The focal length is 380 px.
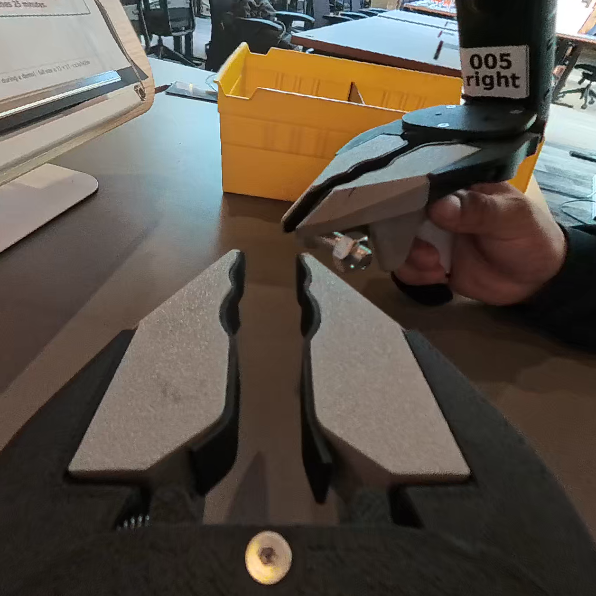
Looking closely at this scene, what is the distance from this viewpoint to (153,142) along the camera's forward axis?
445mm

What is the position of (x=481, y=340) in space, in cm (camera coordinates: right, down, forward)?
(12.7, 3.0, 27.9)

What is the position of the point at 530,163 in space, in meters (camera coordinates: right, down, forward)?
(0.197, -0.116, 0.341)

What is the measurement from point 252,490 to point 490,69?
25.9 cm

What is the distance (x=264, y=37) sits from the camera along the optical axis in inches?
71.16

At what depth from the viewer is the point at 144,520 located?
0.207 feet

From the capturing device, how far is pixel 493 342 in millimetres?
280

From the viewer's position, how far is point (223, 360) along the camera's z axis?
85 mm

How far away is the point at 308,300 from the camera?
0.11 meters

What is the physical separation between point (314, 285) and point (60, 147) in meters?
0.21

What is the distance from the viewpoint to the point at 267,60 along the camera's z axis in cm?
47.0

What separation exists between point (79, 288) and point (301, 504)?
191 mm

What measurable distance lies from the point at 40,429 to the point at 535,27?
264 millimetres

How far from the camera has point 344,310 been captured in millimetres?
103

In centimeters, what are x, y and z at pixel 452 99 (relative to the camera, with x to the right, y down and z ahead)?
(19.6, -25.7, 50.4)

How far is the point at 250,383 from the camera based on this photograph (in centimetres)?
21.5
